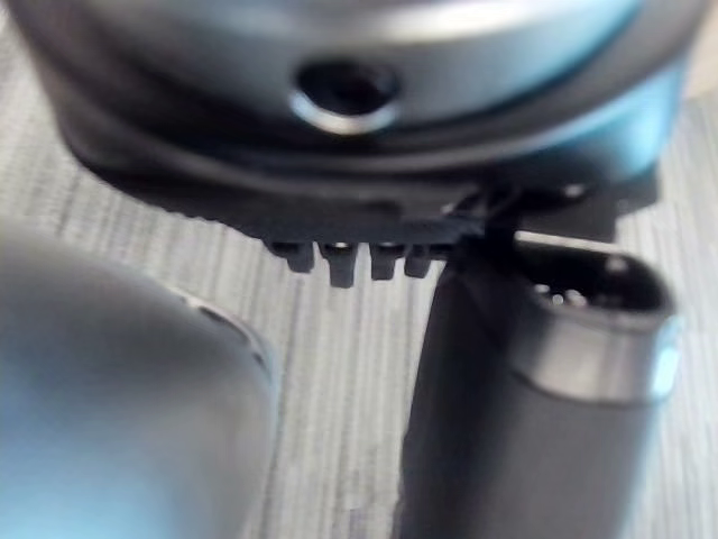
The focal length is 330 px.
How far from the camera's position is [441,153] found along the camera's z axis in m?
0.045

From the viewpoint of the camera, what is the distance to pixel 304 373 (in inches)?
21.77

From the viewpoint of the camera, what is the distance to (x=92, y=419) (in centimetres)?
11.5

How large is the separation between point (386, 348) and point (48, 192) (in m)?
0.549

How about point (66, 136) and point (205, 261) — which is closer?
point (66, 136)

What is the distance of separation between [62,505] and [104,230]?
0.477m

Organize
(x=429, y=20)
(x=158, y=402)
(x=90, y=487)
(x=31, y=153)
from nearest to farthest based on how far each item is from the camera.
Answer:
(x=429, y=20), (x=90, y=487), (x=158, y=402), (x=31, y=153)

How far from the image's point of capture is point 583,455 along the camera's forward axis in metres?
0.044

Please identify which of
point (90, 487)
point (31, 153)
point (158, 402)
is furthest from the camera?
point (31, 153)

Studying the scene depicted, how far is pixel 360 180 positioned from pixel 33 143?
63.2cm

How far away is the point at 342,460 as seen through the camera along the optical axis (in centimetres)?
56.4

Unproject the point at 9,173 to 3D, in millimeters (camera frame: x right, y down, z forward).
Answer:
(-479, -155, 427)

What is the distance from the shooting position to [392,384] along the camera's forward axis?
0.614m

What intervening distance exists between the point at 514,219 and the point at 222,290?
20.90 inches

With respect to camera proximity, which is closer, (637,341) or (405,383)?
(637,341)

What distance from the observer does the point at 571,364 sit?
0.136 feet

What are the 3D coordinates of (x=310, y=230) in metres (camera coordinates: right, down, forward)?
(-0.013, -0.012, 0.066)

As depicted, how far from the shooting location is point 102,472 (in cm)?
11.5

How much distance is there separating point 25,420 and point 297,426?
18.67 inches

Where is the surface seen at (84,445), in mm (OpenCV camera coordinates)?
(-97, 52, 112)

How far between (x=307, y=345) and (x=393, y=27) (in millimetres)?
549

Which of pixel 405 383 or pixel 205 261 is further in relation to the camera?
pixel 405 383

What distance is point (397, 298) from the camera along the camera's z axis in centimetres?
63.8
